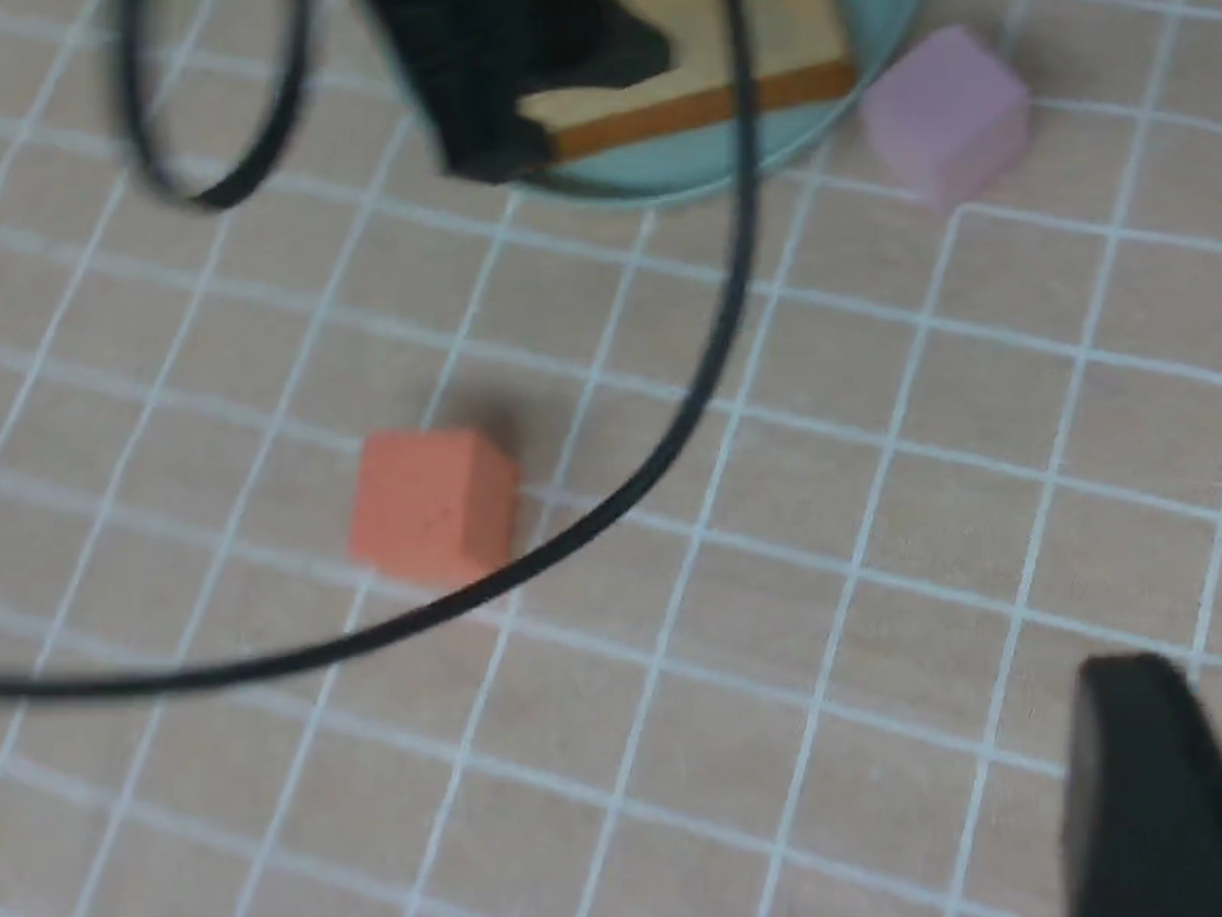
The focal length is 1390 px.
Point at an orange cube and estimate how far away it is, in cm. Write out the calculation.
Pixel: (434, 503)
Endpoints: (356, 494), (515, 516)
Apparent size = √((515 - 356)² + (516 - 494)²) = 161 px
Physical size ≈ 4.7 cm
Depth = focal length × physical size / apparent size = 1390 × 4.7 / 161 = 40.6 cm
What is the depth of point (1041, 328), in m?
0.417
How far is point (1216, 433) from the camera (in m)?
0.397
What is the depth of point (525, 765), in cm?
40.4
